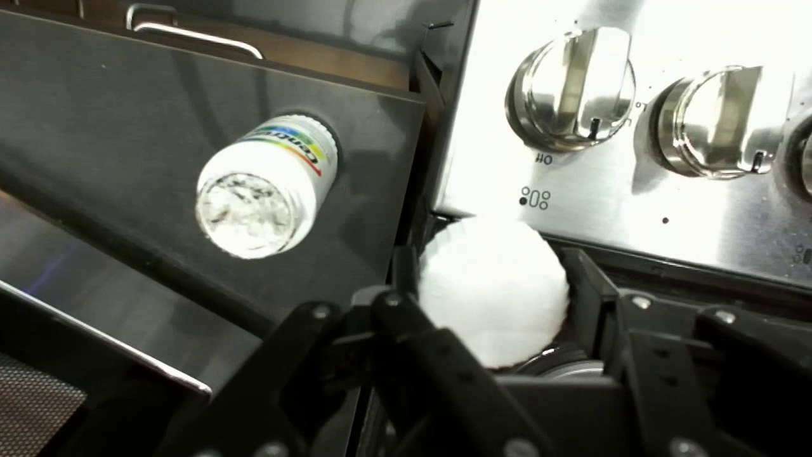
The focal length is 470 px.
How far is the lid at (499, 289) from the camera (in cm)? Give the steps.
Physical span ≈ 5.4 cm
Opposite edges: (434, 235), (555, 336)
Apparent span = sqrt((555 - 434)^2 + (336 - 235)^2) = 158 px
Distance from the camera = focal length * physical span / apparent span = 470 * 5.4 / 158 = 16.1 cm
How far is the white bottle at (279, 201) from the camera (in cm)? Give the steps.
Physical span ≈ 5.2 cm
Opposite edges: (239, 138), (303, 238)
Apparent span = sqrt((303 - 239)^2 + (238 - 138)^2) = 119 px
Distance from the camera = focal length * physical span / apparent span = 470 * 5.2 / 119 = 20.5 cm
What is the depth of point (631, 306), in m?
0.124
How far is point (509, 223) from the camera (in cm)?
16.7
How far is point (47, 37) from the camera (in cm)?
26.9
